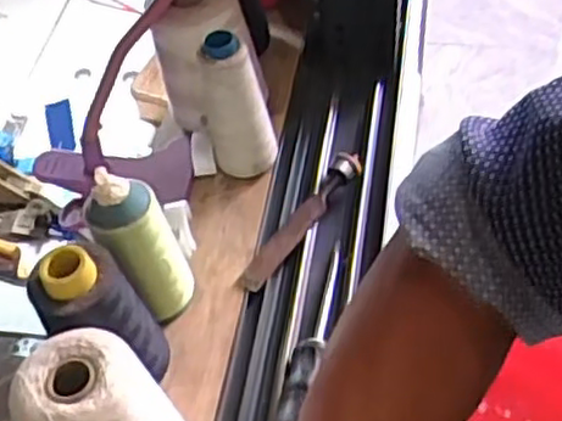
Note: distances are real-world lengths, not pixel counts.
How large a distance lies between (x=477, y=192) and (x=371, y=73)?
33.0cm

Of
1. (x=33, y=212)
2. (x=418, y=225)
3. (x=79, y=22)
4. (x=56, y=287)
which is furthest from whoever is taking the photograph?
(x=79, y=22)

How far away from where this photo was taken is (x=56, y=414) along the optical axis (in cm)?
36.5

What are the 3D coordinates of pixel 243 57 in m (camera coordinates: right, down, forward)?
(-0.024, -0.096, 0.519)

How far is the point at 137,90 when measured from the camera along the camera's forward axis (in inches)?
38.56

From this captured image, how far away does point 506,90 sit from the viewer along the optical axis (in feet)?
6.349

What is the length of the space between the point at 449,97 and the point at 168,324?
1.601 metres

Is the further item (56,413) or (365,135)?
(365,135)

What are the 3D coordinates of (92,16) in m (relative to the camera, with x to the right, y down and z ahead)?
(-0.236, -0.243, 1.037)

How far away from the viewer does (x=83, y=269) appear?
42.4 cm

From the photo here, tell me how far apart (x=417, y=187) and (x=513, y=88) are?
1678 mm

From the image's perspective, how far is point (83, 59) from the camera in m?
1.070

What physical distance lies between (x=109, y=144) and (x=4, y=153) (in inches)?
4.79

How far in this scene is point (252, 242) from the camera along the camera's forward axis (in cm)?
55.4

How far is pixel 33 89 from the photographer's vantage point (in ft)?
3.521

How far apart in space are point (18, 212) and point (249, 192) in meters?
0.424

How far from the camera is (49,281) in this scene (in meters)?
0.419

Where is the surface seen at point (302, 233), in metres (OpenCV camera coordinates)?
(0.015, 0.015, 0.551)

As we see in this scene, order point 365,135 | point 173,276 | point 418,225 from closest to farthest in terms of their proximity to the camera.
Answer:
point 418,225, point 173,276, point 365,135

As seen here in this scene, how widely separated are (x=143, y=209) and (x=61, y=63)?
0.670 m

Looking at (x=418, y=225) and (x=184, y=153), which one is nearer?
(x=418, y=225)

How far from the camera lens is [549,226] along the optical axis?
0.324 metres

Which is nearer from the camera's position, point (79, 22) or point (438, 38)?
point (79, 22)
